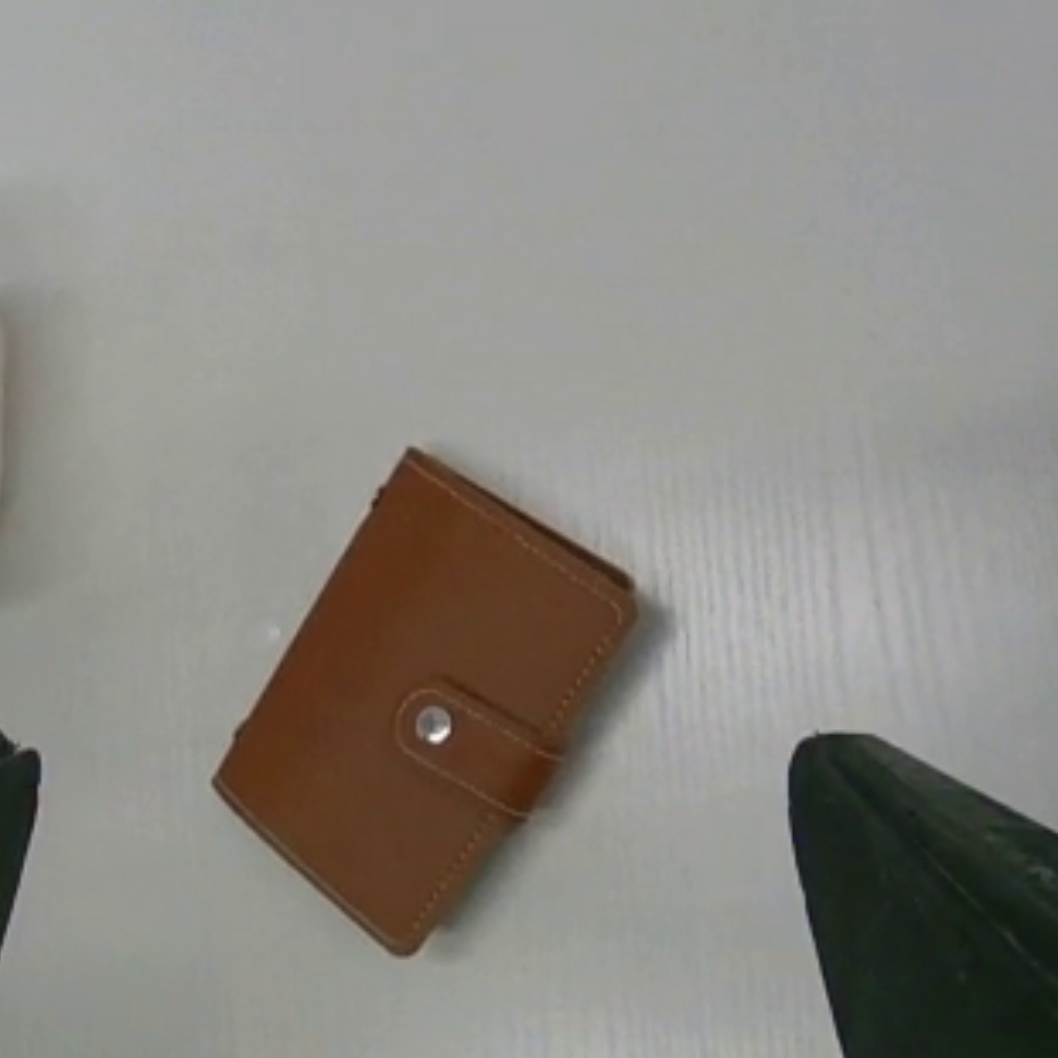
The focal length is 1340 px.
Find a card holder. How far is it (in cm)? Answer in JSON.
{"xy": [404, 742], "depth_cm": 31.8}
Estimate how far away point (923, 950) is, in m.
0.112
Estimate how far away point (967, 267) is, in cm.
29.8
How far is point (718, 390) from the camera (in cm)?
31.8
